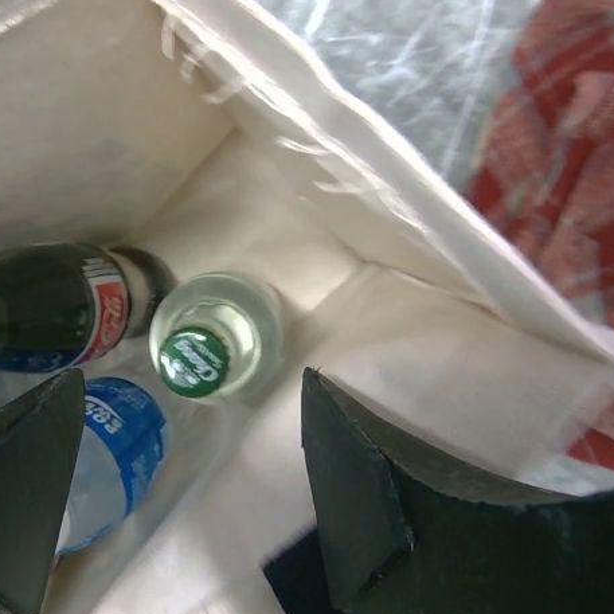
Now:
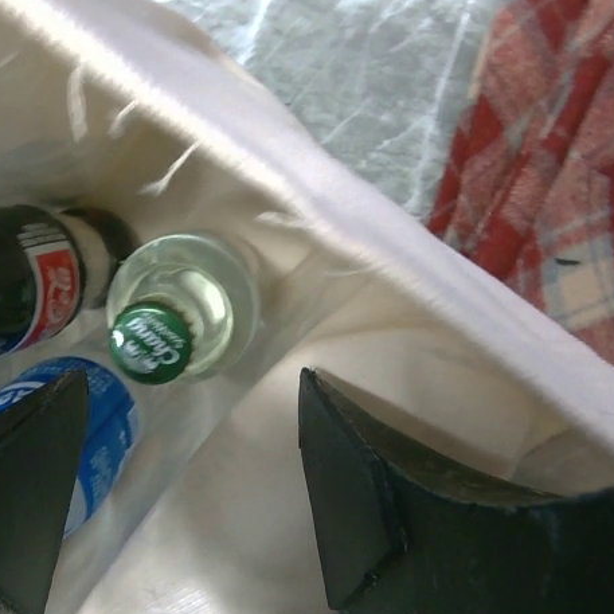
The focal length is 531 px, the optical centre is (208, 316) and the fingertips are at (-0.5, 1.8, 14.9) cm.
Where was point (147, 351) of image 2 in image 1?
[190, 368]
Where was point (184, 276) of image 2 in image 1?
[218, 309]
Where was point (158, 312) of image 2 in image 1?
[200, 336]
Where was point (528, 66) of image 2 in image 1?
[526, 143]
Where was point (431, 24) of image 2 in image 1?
[440, 103]
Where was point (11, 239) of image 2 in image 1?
[77, 270]
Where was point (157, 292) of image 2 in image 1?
[199, 320]
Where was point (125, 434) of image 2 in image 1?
[158, 447]
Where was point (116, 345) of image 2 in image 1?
[162, 364]
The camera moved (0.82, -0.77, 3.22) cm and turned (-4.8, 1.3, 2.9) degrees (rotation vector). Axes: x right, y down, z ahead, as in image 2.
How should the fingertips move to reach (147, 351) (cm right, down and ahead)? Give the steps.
Same point in image 1: (190, 368)
Lens distortion: small
With the camera's turn undone = (190, 368) rotated by (4.8, -1.3, -2.9) degrees = (180, 325)
Shift in x = 180 - 147 = 33 px
Pixels from centre = 180 - 208 = -28 px
Depth = (focal length * move right - pixels from centre * move ahead) / shift = (531 * 0.82 - (-28) * 3.22) / 33 = (435.42 - (-90.16)) / 33 = 525.58 / 33 = 15.9 cm
Right of the camera = (x - centre x) * depth / focal length = (147 - 208) * 15.9 / 531 = -1.8 cm
Down from the camera = (y - centre y) * depth / focal length = (351 - 316) * 15.9 / 531 = 1.0 cm
Offset = (right, down, depth) - fingertips = (-1.8, 1.0, 15.9) - (-0.5, 1.8, 14.9) = (-1.3, -0.8, 1.0) cm
Would the fingertips close on that exact spot? maybe
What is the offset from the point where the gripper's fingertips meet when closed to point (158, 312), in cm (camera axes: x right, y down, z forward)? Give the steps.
Same point in image 1: (200, 336)
Lens distortion: small
With the camera's turn undone = (200, 336) rotated by (4.8, -1.3, -2.9) degrees = (188, 292)
Shift in x = 188 - 158 = 30 px
Pixels from centre = 188 - 208 = -20 px
Depth = (focal length * move right - pixels from centre * move ahead) / shift = (531 * 0.82 - (-20) * 3.22) / 30 = (435.42 - (-64.4)) / 30 = 499.82 / 30 = 16.7 cm
Right of the camera = (x - centre x) * depth / focal length = (158 - 208) * 16.7 / 531 = -1.6 cm
Down from the camera = (y - centre y) * depth / focal length = (312 - 316) * 16.7 / 531 = -0.1 cm
Offset = (right, down, depth) - fingertips = (-1.6, -0.1, 16.7) - (-0.5, 1.8, 14.9) = (-1.1, -1.9, 1.8) cm
Would the fingertips close on that exact spot? no
